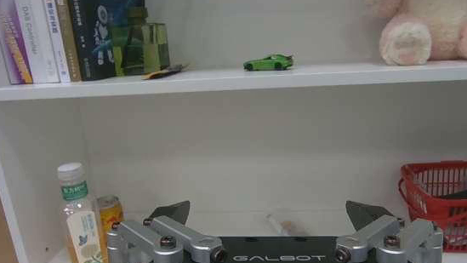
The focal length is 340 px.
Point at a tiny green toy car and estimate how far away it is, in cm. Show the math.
Location: (273, 62)
Edge pixels: (245, 63), (292, 62)
Span in pixels = √((292 − 245)² + (63 − 62)²) = 47 px
Real span ≈ 7.8 cm
Distance = focal length × real span ÷ span in pixels = 340 × 7.8 ÷ 47 = 56.4 cm
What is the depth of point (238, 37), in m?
0.694
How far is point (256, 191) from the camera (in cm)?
78.3
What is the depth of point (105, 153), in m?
0.790
